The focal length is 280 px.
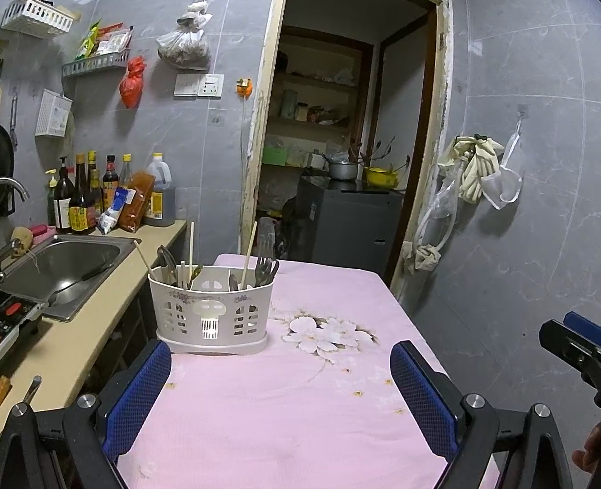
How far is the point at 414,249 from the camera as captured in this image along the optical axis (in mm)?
1030

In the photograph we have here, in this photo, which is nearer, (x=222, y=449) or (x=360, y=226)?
(x=222, y=449)

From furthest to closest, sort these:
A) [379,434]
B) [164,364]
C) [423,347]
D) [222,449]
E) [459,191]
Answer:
[459,191] → [423,347] → [379,434] → [222,449] → [164,364]

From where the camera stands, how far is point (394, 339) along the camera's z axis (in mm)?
518

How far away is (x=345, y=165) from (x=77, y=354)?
164.0 centimetres

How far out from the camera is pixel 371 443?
27.9 centimetres

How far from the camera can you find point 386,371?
0.42m

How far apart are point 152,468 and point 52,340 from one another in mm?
291

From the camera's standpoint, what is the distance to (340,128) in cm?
218.8

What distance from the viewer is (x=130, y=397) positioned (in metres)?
0.06

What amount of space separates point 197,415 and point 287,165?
2.05m

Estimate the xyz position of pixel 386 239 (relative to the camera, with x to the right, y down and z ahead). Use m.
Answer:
(0.502, -0.032, 1.569)

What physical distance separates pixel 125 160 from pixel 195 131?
0.906 feet

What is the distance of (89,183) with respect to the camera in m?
0.75

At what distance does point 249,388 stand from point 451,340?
939 mm

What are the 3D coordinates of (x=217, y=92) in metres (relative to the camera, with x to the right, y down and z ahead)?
(-0.273, -0.528, 0.822)

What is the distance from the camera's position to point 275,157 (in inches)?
80.98

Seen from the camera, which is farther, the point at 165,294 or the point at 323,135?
the point at 323,135

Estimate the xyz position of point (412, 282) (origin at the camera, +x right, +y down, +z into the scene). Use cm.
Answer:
(52.4, 16.7, 121.2)

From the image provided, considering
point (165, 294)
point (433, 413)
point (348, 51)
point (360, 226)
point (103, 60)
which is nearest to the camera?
point (433, 413)

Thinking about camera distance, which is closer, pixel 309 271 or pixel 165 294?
pixel 165 294

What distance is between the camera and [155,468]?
0.630 feet

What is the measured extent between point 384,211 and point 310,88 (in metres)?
1.30
